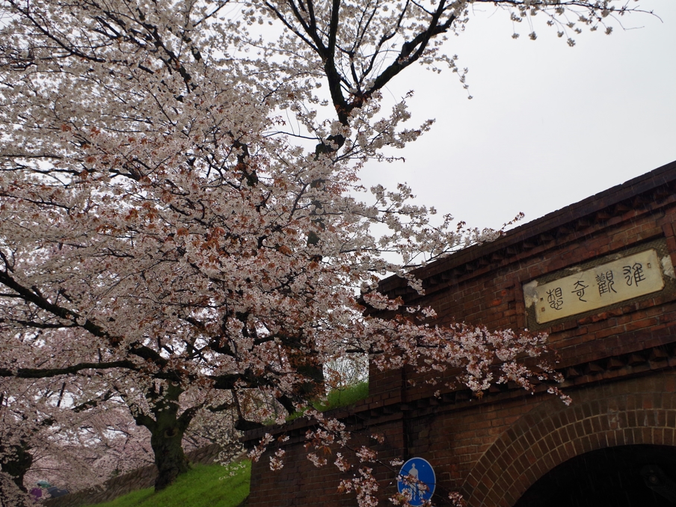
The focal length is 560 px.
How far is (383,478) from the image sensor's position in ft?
24.0

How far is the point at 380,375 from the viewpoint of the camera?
808 cm

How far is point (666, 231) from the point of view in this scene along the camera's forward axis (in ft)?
18.5

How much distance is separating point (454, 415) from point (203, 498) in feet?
31.8

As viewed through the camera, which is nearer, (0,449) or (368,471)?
(368,471)

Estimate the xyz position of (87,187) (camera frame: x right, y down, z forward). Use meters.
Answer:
(-2.98, -0.79, 6.59)

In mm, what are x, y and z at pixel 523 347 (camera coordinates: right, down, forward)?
(2114, 1072, 6378)

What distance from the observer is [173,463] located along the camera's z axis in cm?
1731

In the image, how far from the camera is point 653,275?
5.67 m

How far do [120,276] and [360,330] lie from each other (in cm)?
368

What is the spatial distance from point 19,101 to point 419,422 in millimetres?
8020

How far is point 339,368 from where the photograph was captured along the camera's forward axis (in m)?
11.4

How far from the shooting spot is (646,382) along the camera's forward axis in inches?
214

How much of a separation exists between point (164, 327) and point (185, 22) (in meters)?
6.11

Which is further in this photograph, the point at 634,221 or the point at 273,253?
the point at 273,253

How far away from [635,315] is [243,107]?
5.94 meters

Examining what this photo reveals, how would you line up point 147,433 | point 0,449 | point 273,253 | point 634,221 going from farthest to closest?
point 147,433 > point 0,449 > point 273,253 > point 634,221

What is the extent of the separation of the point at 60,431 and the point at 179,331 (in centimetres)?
1119

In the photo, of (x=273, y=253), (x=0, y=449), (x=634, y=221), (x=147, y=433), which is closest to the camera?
(x=634, y=221)

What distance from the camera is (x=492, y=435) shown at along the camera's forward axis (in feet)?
21.3

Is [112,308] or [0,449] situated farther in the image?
[0,449]

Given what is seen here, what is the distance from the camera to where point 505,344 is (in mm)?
6603

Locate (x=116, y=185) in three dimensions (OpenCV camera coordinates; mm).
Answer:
(-2731, -833, 6841)
